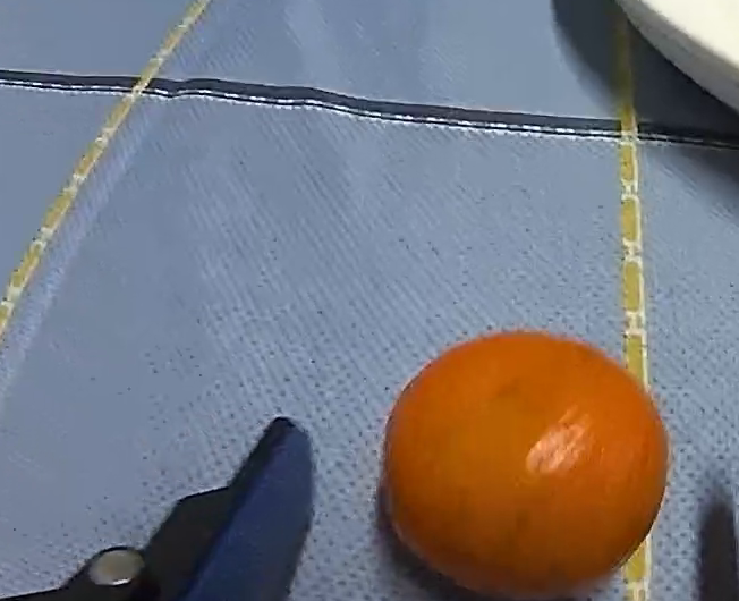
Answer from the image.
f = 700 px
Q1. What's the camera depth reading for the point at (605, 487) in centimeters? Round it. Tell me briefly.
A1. About 10 cm from the camera.

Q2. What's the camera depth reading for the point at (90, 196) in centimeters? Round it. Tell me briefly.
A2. About 19 cm from the camera.

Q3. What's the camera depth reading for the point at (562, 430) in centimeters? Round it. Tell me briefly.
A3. About 10 cm from the camera.

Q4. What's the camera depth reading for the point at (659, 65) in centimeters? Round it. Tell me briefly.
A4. About 20 cm from the camera.

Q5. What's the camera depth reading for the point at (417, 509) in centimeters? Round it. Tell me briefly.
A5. About 10 cm from the camera.

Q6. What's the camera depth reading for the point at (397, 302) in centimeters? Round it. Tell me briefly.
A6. About 16 cm from the camera.

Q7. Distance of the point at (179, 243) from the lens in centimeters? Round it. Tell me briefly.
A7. I'd say 18 cm.

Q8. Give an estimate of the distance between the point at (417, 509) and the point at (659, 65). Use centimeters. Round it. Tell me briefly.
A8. About 17 cm, straight-line.

